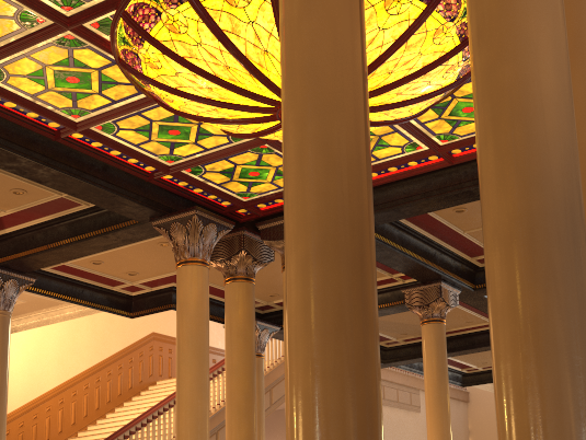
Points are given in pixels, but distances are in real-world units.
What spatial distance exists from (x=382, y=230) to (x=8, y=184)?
14.1ft

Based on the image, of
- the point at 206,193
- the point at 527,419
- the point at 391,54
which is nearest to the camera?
the point at 527,419

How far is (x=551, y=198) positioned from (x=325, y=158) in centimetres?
93

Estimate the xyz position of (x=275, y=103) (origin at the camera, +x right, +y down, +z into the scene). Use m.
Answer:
(-0.13, -0.89, 7.62)

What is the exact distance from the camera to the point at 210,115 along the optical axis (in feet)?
26.7

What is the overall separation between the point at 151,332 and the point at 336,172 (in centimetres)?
1889

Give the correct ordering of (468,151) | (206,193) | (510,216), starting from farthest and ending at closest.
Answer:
1. (206,193)
2. (468,151)
3. (510,216)

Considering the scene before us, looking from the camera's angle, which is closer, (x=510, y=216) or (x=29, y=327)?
(x=510, y=216)

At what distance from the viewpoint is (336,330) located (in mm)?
3422

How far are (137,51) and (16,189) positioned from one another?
3673 mm

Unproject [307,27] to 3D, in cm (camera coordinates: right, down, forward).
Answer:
(6, -74, 386)

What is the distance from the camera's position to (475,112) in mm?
3380

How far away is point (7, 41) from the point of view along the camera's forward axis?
7875 mm

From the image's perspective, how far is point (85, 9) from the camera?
7.47 metres

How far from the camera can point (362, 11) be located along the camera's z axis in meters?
3.99

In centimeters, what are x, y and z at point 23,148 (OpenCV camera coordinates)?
(-245, -63, 918)

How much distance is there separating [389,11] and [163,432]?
10789 millimetres

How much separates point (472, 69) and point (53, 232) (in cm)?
893

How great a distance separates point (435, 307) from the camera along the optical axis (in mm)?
13359

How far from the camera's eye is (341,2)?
3.90 meters

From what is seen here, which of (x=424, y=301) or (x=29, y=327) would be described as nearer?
(x=424, y=301)

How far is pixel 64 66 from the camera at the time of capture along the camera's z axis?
8235mm
